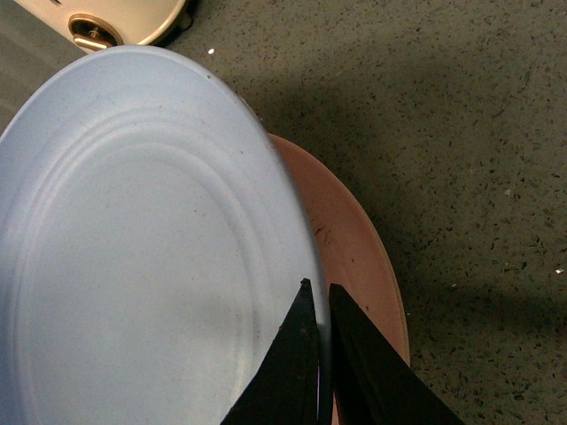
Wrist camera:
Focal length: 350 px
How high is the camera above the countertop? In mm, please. 162 mm
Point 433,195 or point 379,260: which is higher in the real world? point 379,260
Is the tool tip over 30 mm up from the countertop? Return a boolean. true
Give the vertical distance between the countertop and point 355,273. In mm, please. 22 mm
